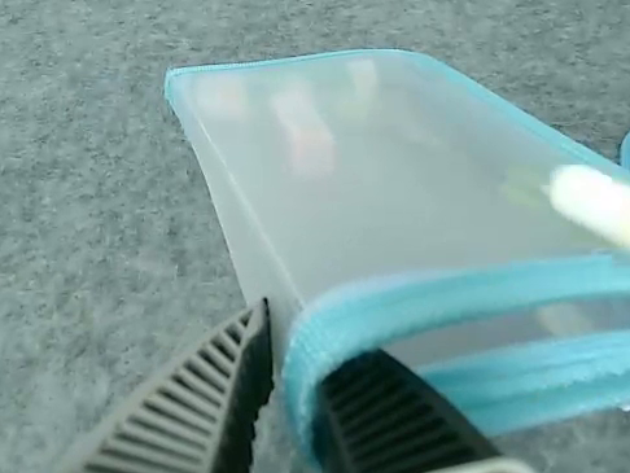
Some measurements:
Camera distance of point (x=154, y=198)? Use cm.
25
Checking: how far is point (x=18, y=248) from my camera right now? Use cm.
24
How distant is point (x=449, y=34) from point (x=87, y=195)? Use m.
0.20
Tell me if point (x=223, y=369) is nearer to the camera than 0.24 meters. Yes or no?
Yes
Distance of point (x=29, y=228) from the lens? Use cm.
25
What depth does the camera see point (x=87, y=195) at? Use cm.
25
